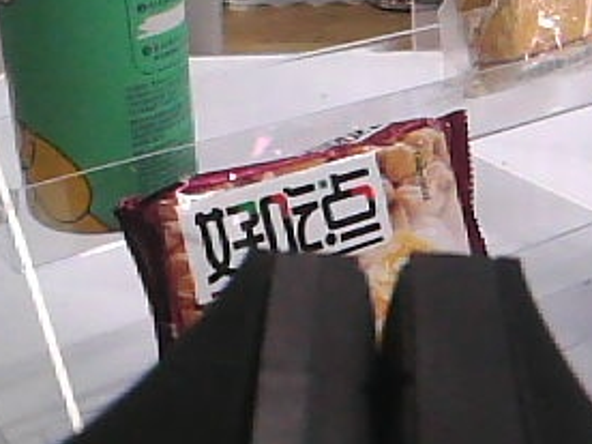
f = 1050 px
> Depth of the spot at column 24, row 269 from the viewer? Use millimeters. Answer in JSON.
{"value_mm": 356}
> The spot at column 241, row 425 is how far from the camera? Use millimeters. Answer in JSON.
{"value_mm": 86}
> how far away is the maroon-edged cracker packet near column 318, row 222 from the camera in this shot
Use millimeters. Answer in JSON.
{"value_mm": 380}
